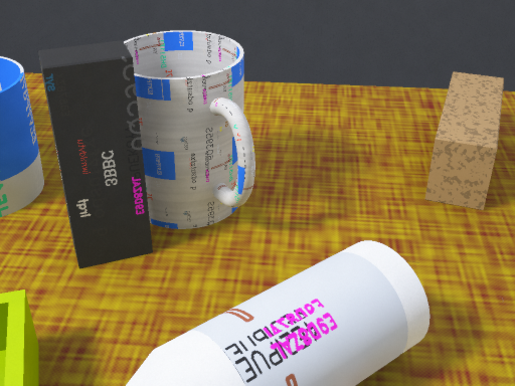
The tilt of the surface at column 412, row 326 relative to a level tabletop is 78°.
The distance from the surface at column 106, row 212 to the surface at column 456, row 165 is 220 mm.
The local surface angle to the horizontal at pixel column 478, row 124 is 0°.
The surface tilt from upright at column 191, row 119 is 1°.
